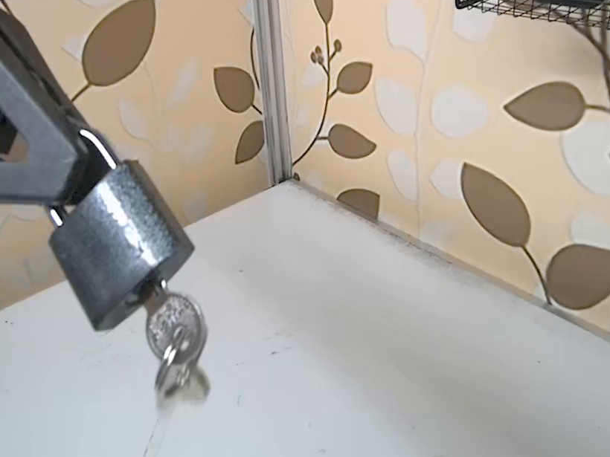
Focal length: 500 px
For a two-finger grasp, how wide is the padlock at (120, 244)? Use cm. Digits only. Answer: 3.2
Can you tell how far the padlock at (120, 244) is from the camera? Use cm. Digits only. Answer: 12.4
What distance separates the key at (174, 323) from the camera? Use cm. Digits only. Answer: 12.3
